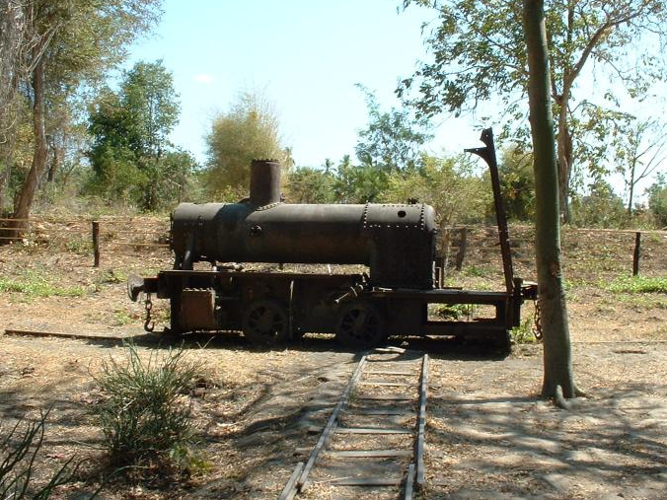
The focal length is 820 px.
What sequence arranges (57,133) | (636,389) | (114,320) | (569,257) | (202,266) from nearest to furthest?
(636,389), (114,320), (202,266), (569,257), (57,133)

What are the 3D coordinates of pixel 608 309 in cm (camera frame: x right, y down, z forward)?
(563, 121, 1662)

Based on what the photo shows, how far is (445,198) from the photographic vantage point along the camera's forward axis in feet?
83.1

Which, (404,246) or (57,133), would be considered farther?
(57,133)

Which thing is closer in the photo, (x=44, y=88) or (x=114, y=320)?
(x=114, y=320)

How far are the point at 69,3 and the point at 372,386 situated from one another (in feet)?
59.8

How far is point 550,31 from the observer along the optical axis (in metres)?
22.1

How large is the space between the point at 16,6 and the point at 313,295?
1388 centimetres

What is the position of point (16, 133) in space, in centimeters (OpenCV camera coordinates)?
(-881, -323, 2291)

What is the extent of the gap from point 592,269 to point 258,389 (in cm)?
1466

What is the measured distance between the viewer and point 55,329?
13.4m

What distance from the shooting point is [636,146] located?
1386 inches

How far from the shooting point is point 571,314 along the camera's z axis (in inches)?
637

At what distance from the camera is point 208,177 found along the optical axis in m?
38.7

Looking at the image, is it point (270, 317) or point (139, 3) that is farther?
point (139, 3)

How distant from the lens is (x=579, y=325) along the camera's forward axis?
14.8 meters

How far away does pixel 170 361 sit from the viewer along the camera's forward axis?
7461 millimetres

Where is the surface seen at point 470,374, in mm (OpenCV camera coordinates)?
(1708, 1554, 10176)

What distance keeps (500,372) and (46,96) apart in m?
20.6

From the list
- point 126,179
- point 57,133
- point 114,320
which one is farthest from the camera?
point 126,179

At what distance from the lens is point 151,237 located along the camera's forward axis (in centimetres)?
2331

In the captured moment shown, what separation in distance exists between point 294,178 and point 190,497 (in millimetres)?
30093

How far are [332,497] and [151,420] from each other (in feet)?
6.80
